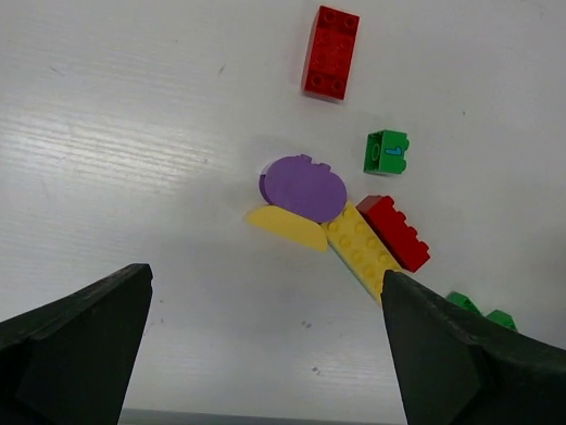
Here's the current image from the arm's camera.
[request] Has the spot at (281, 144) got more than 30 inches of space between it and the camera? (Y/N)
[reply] N
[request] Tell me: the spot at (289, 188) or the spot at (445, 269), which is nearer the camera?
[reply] spot at (289, 188)
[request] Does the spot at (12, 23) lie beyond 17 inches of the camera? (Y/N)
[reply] N
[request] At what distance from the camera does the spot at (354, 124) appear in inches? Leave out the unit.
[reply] 13.7
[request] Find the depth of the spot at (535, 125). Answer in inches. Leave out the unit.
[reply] 15.0
